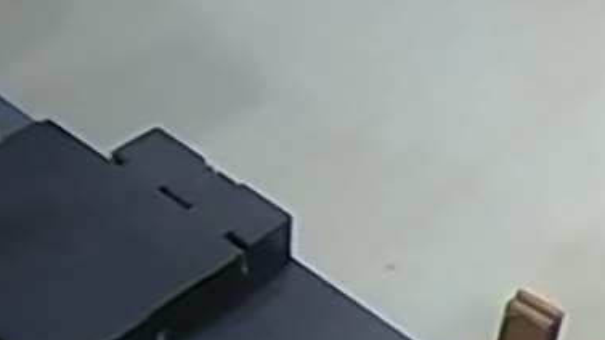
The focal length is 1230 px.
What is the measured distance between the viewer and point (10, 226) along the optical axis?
58.7 cm

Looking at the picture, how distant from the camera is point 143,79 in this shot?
55.67 inches

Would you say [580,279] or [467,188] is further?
[467,188]

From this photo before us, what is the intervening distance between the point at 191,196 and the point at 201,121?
855 mm

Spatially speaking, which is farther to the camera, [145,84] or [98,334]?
[145,84]

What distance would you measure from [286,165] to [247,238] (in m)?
0.70

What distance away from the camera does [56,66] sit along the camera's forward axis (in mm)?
1351

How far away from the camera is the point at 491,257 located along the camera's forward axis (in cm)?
112.5

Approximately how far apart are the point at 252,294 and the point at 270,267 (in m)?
0.02

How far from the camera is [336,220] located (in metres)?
1.17

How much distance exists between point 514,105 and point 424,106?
0.321ft

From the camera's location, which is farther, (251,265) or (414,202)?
(414,202)

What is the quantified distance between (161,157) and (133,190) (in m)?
0.03

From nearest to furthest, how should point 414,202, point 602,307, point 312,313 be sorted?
point 312,313 → point 602,307 → point 414,202

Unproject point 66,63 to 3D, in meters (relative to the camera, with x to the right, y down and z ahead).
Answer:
(-0.255, -0.116, 1.357)

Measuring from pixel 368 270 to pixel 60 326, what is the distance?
60.1 centimetres

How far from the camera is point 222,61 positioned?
1489 mm

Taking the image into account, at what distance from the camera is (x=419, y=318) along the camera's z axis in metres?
1.06

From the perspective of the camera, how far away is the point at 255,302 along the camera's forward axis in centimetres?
59.0

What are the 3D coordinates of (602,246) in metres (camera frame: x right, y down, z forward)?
(0.277, 0.070, 1.125)

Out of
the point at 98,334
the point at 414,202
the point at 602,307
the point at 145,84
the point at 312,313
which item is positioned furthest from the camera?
the point at 145,84

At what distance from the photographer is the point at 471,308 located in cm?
106.4

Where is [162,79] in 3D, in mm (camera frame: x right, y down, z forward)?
(-160, -105, 1435)
